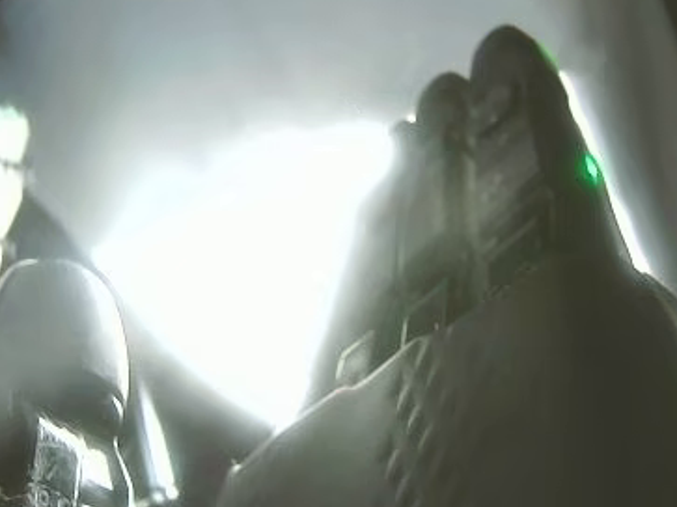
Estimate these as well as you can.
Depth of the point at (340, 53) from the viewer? approx. 33.4 centimeters
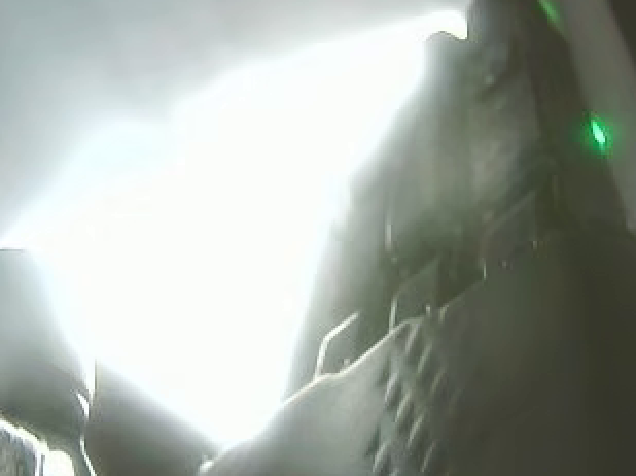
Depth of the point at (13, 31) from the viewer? approx. 38.3 centimeters
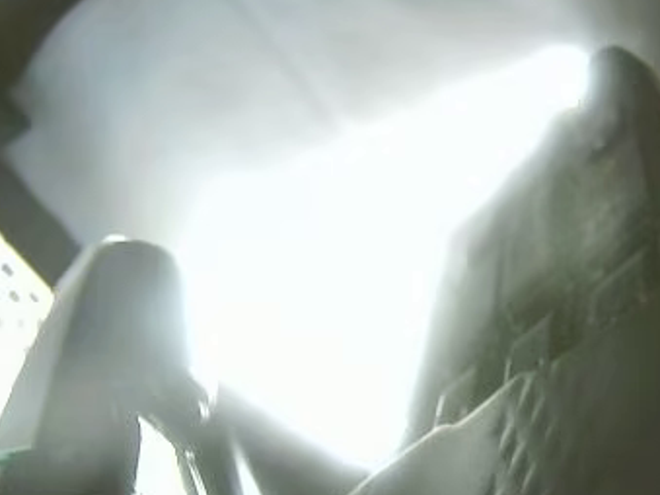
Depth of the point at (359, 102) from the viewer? approx. 35.7 centimeters
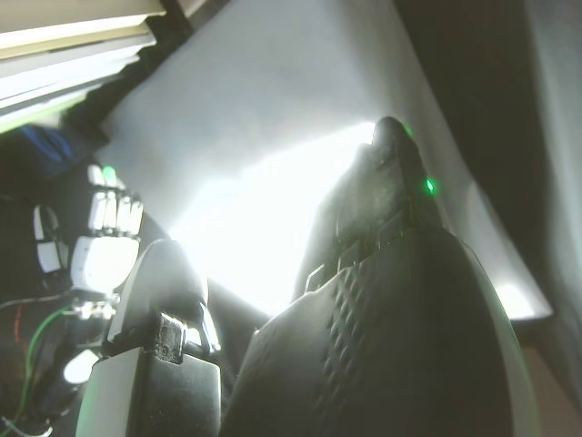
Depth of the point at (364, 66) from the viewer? approx. 29.0 centimeters
